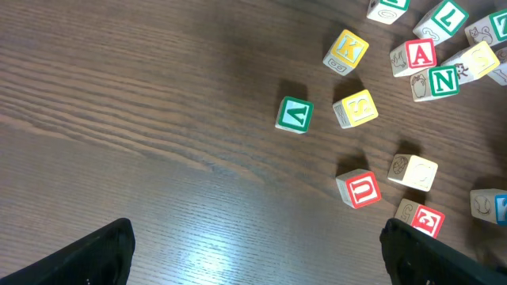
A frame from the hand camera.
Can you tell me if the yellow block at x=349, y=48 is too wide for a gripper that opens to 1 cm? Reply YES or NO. YES.
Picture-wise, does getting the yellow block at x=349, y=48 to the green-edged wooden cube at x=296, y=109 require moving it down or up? Down.
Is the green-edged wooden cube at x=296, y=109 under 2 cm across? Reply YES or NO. NO.
